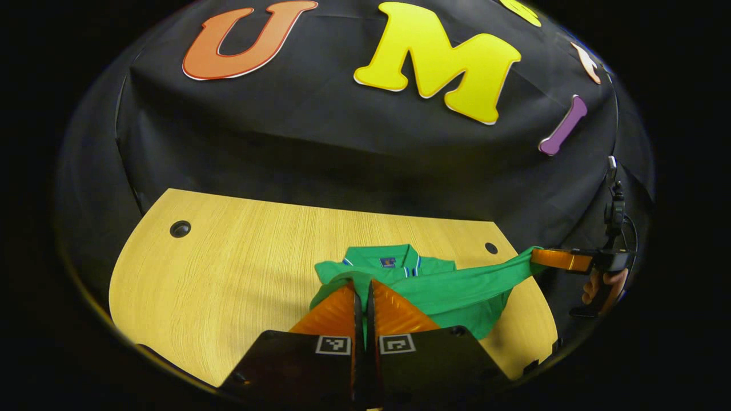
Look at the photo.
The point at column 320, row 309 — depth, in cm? 9.3
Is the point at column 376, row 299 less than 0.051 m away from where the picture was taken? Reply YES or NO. NO
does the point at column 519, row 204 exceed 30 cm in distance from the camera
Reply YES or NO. YES
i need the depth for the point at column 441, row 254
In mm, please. 434
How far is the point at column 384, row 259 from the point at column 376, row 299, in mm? 256
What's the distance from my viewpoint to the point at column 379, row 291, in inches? 4.7
